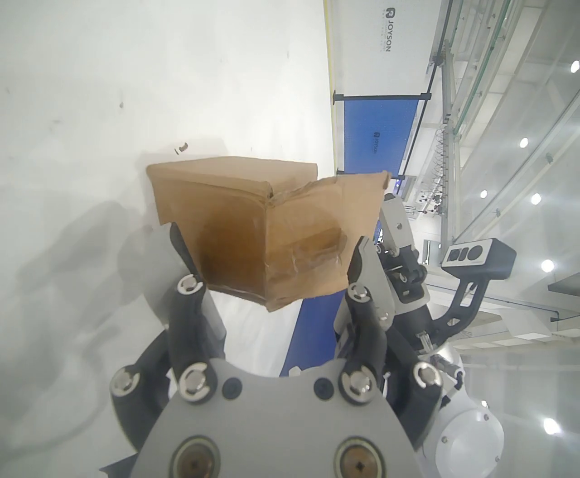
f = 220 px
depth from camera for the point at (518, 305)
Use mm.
4346 millimetres.
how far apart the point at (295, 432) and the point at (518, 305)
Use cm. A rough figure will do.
688 centimetres.
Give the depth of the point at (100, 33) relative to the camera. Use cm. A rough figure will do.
9 centimetres.
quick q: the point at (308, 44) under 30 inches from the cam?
Yes.
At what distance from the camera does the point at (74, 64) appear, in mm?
82 millimetres.
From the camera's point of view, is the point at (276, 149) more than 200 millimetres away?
Yes.
